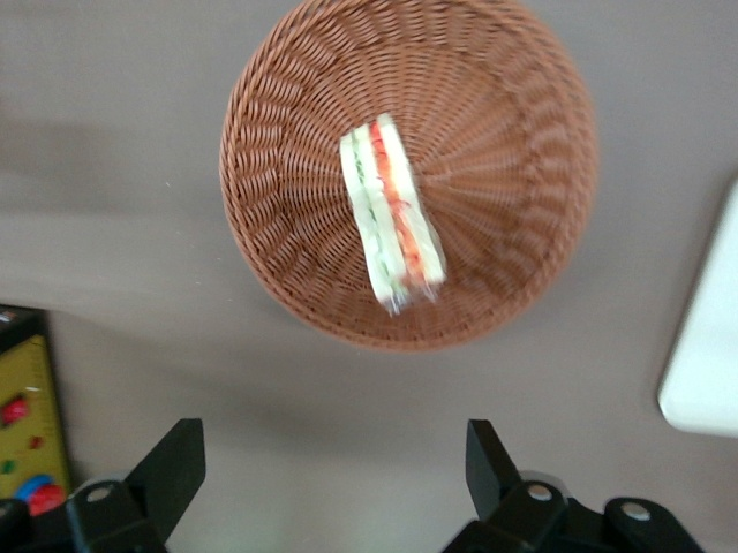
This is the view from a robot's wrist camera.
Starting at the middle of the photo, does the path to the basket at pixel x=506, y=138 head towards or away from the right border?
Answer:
towards
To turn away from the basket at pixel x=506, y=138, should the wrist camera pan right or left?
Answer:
left
